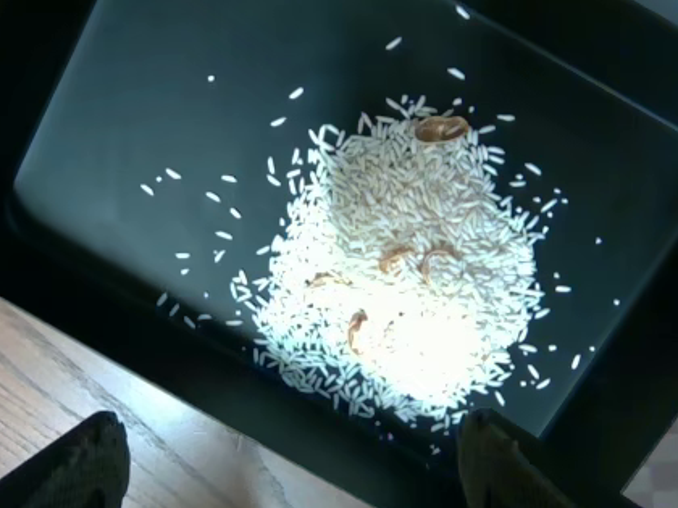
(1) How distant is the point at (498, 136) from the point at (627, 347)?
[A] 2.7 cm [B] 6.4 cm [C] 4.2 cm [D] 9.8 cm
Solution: D
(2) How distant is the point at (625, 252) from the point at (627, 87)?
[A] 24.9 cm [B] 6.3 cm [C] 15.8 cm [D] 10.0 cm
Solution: B
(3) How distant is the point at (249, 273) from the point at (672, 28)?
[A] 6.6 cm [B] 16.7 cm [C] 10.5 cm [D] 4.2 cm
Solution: B
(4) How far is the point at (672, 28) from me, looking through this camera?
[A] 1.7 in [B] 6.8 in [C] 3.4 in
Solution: B
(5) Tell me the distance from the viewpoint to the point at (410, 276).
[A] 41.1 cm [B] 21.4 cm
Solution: B
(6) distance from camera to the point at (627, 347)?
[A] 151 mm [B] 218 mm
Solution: B
